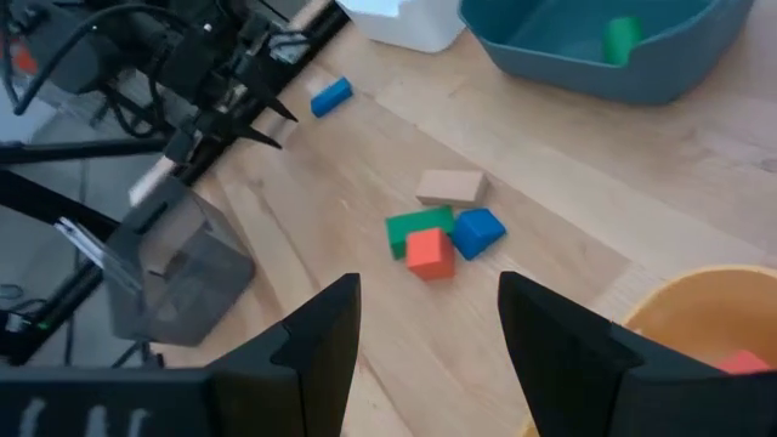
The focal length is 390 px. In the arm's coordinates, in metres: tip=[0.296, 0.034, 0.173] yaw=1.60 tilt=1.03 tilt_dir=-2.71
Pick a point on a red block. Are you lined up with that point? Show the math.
Red block: at (741, 362)
Going straight down, the gripper lands at: (572, 381)
Gap right in the picture ~ 0.078 m
Gap up in the picture ~ -0.006 m (measured parallel to the ground, though from here the point appears above the landing spot)
Picture right, in the arm's axes = (cos(yaw), sin(yaw)) = (cos(1.60), sin(1.60)) = (-0.029, 1.000)
Picture up, in the arm's axes = (-sin(yaw), cos(yaw)) = (-1.000, -0.029)
Move = gap right * picture right + gap up * picture up = 0.078 * (-0.029, 1.000) + (-0.006) * (-1.000, -0.029) = (0.004, 0.078) m
Target = tip + move = (0.296, 0.034) + (0.004, 0.078) = (0.300, 0.112) m
Length of the move = sqrt(0.004**2 + 0.078**2) = 0.078 m
Lined up (within 0.02 m)? 0.078 >= 0.02, so no
